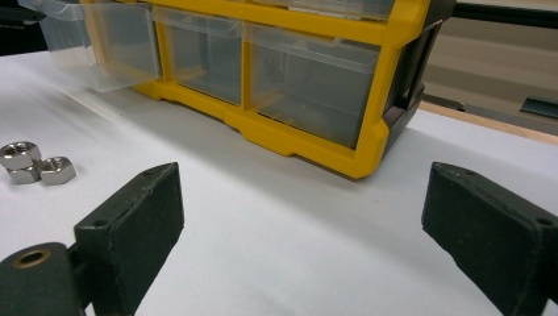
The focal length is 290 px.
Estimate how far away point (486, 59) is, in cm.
112.8
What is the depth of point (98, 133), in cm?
27.9
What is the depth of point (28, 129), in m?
0.276
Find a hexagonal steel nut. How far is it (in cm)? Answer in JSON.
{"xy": [20, 154], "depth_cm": 20.2}
